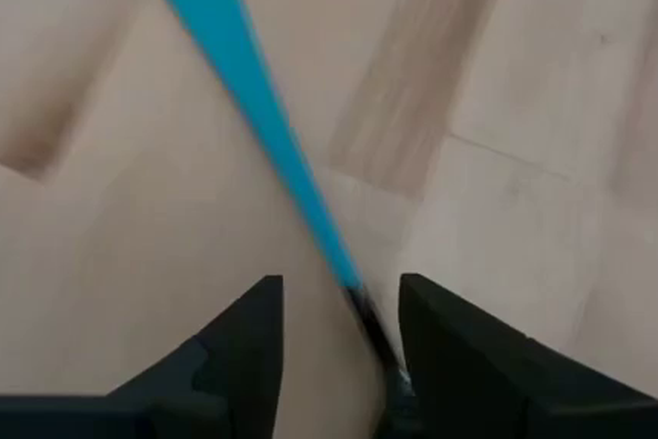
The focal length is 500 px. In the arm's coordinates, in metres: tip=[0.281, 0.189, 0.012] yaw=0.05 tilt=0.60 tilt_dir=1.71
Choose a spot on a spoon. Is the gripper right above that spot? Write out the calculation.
Spoon: pixel (257, 130)
Where the gripper would land: (336, 297)
Gap right in the picture ≈ -0.019 m
Gap up in the picture ≈ 0.042 m
Picture right, in the arm's axes = (cos(yaw), sin(yaw)) = (cos(0.05), sin(0.05)) = (0.999, 0.050)
Picture up, in the arm's axes = (-sin(yaw), cos(yaw)) = (-0.050, 0.999)
Move = gap right × picture right + gap up × picture up = -0.019 × (0.999, 0.050) + 0.042 × (-0.050, 0.999) = (-0.021, 0.041) m
New position = tip + move = (0.281, 0.189) + (-0.021, 0.041) = (0.260, 0.230) m
Length of the move = √((-0.021)² + 0.041²) = 0.046 m
Lined up (within 0.02 m)? 0.046 ≥ 0.02, so no
